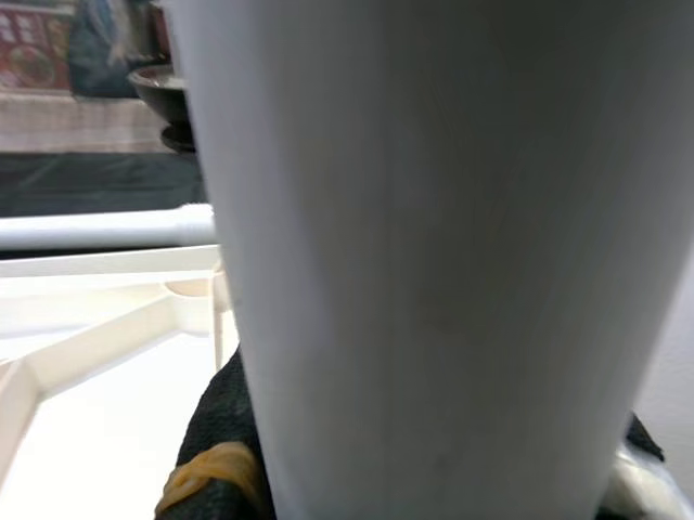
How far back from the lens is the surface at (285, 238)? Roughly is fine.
2 in
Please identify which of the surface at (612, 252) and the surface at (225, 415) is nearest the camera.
The surface at (612, 252)
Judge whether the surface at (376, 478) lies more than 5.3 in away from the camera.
No
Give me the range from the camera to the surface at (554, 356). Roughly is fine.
2 in
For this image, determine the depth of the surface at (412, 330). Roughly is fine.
2 in
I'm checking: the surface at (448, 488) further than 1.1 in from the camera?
Yes
